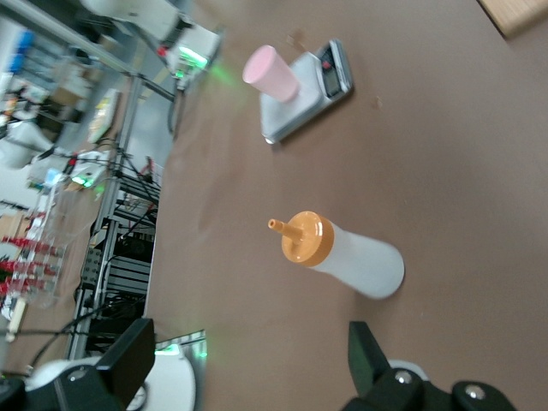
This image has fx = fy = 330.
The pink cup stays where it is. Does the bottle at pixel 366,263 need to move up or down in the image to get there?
Up.

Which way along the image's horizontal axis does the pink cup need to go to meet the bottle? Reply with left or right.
Right.

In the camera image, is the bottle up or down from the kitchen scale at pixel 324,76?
Down.

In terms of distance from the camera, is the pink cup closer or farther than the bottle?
Farther.

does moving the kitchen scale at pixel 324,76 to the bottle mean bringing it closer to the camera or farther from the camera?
Closer.

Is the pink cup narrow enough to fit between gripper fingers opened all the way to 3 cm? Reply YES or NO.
NO.

